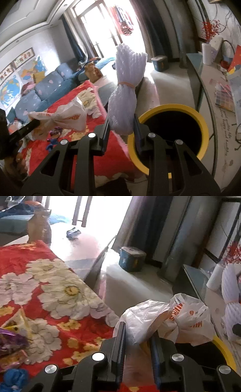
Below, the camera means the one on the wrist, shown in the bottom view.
1. Say which is nearer to the lens: the red flowered cloth at (13, 279) or the small blue box at (131, 258).
the red flowered cloth
2. Say which is nearer to the lens: the spot at pixel (135, 198) or the spot at pixel (133, 305).
the spot at pixel (133, 305)
3. Say which is nearer to the lens: the spot at pixel (70, 202) or the spot at pixel (187, 262).
the spot at pixel (187, 262)
